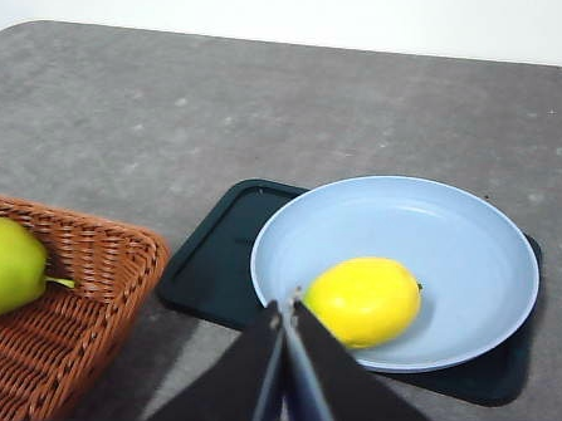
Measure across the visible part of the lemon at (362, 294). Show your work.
Actual span ~ 5.6 cm
Endpoints: (336, 265), (399, 334)
Span in pixels = sqrt((399 - 336)**2 + (334 - 265)**2) = 93 px
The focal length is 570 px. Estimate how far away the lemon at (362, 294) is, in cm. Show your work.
Depth = focal length * actual span / span in pixels = 570 * 5.6 / 93 = 34.3 cm
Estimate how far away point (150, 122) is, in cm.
64.5
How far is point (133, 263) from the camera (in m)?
0.39
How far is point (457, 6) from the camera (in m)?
0.69
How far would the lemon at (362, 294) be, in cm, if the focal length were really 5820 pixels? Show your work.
Depth = focal length * actual span / span in pixels = 5820 * 5.6 / 93 = 350.5 cm
